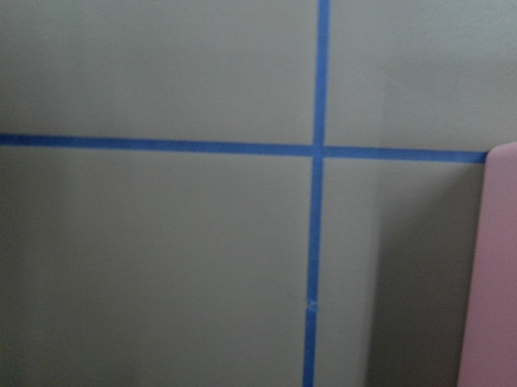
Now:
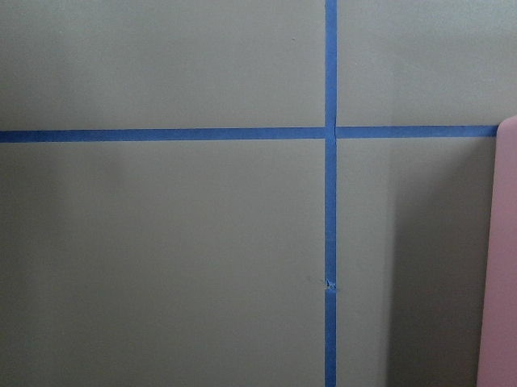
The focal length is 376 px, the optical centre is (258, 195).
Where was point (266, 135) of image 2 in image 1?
[253, 150]
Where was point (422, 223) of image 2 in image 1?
[406, 246]
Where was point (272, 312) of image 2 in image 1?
[252, 327]
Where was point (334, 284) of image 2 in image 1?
[315, 302]
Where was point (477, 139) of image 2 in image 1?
[466, 164]
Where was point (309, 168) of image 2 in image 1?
[295, 186]
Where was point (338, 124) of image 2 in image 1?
[326, 143]
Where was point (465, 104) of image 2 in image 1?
[455, 129]
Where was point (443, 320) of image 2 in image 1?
[422, 344]
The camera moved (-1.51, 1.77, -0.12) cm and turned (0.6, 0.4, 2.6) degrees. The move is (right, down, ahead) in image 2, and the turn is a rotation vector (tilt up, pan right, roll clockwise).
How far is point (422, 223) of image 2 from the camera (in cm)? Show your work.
Same point in image 1: (406, 246)
Lens distortion: small
Corrected for the turn = (406, 246) rotated by (-0.6, -0.4, -2.6) degrees = (405, 243)
Disparity in y = 243 - 223 = 20 px
Pixels from centre = 243 - 195 = 48 px
Depth = (focal length * move down - pixels from centre * move ahead) / disparity = (376 * 1.77 - 48 * (-0.12)) / 20 = (665.52 - (-5.76)) / 20 = 671.28 / 20 = 33.6 cm
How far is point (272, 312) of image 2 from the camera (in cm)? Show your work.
Same point in image 1: (252, 327)
Lens distortion: small
Corrected for the turn = (252, 327) rotated by (-0.6, -0.4, -2.6) degrees = (255, 332)
Disparity in y = 332 - 312 = 20 px
Pixels from centre = 332 - 195 = 137 px
Depth = (focal length * move down - pixels from centre * move ahead) / disparity = (376 * 1.77 - 137 * (-0.12)) / 20 = (665.52 - (-16.44)) / 20 = 681.96 / 20 = 34.1 cm
